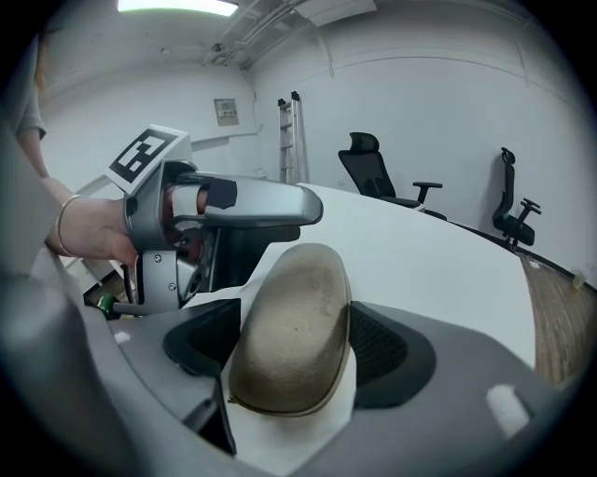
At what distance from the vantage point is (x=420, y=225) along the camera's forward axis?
0.253 metres

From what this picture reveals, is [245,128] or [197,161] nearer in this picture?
[197,161]

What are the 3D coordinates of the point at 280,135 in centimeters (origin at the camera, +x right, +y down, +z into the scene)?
(-25.8, -163.6, 206.9)

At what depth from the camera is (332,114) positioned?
158.1 cm

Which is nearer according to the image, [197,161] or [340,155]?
[340,155]

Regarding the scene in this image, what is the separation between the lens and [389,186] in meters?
1.020

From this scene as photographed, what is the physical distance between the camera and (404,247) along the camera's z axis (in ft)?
0.717

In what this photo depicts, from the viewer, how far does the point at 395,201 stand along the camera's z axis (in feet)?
2.081

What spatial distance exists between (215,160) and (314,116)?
71.97 inches

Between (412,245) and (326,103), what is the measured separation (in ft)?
7.455

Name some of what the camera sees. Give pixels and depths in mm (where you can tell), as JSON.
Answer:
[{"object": "ladder", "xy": [291, 139], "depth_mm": 2045}, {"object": "glasses case", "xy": [291, 346]}, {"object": "thin bracelet", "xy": [57, 225]}]

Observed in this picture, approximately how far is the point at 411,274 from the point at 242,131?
316.8 cm

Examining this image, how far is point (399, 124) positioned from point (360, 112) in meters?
0.511

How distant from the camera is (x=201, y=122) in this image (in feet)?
5.624

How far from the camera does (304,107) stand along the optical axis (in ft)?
5.700

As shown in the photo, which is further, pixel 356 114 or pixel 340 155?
pixel 356 114

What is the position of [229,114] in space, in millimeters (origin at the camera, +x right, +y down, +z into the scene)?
(-1201, -2186, 1977)

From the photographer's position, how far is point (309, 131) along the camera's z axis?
1.916m
